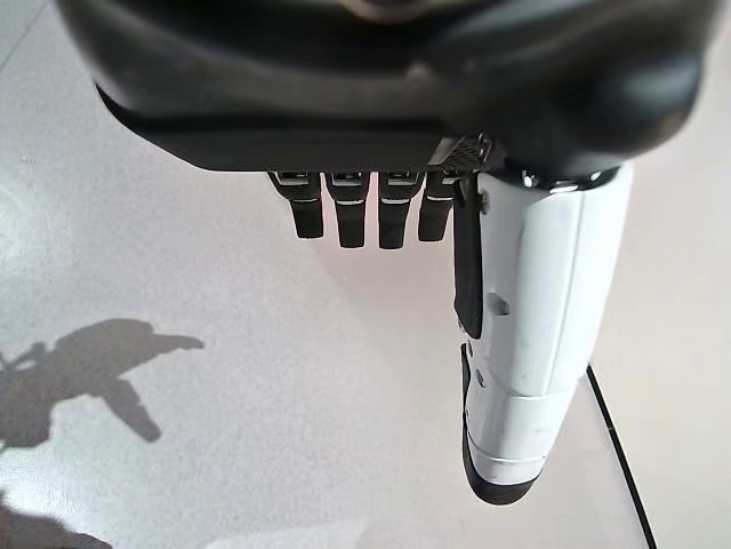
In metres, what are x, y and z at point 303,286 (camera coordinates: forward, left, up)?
(0.812, 0.161, -0.037)

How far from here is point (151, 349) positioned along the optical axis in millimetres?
558

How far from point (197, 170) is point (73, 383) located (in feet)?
1.42

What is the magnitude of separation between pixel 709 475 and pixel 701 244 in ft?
2.51

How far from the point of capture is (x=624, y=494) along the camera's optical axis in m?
1.40

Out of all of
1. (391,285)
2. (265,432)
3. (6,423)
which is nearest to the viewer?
(6,423)

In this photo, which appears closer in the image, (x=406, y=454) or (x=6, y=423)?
(x=6, y=423)

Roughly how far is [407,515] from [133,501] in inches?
19.66

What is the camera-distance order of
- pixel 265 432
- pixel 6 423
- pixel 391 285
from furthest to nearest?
pixel 391 285
pixel 265 432
pixel 6 423

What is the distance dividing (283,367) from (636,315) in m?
1.36

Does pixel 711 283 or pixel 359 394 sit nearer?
pixel 359 394

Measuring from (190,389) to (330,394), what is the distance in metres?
0.27

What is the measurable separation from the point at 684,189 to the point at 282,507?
1.64 meters

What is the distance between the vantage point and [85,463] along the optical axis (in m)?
0.46

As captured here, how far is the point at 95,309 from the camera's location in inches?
20.85

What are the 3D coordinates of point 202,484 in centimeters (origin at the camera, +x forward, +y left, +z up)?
(53.6, 25.1, -30.8)

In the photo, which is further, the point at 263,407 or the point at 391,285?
the point at 391,285

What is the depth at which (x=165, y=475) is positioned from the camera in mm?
510

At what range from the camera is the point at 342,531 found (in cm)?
64.4

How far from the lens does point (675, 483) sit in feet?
4.10

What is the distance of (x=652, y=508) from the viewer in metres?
1.28

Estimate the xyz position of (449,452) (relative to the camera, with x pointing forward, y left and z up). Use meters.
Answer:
(0.897, -0.174, -0.439)

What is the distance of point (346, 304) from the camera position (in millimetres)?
881
